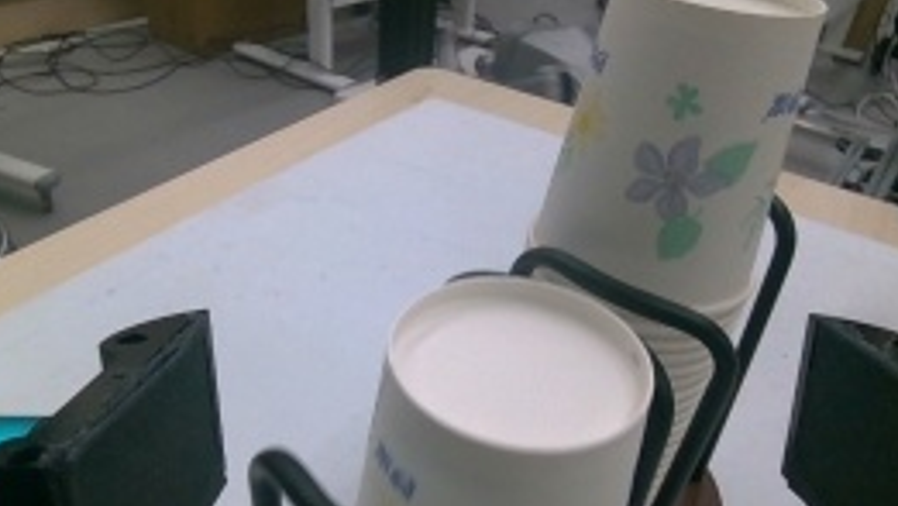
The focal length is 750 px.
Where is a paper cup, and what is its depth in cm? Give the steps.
Position in the image: (665, 166)
Opposite edges: (582, 93), (781, 160)
Size in pixels = √((781 − 582)² + (160 − 93)²) = 210 px
Physical size ≈ 5.5 cm
Distance = focal length × physical size ÷ size in pixels = 750 × 5.5 ÷ 210 = 19.6 cm
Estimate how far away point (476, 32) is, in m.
2.694
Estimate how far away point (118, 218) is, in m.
0.476
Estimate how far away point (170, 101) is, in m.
2.147
